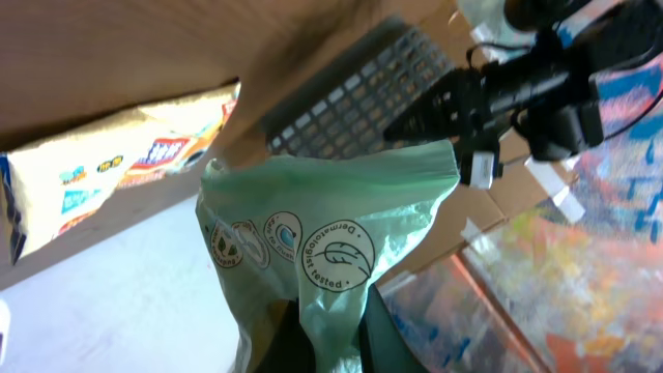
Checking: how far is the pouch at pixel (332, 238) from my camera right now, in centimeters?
Approx. 7.9 centimeters.

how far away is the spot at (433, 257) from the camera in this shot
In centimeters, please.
Approx. 107.2 centimeters.

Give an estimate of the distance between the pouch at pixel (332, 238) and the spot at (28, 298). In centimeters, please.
Approx. 60.1 centimeters.

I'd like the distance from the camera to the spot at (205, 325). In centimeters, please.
Approx. 69.8 centimeters.

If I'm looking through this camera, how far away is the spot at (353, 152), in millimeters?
Approx. 592 millimeters.

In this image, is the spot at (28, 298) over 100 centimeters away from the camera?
No.

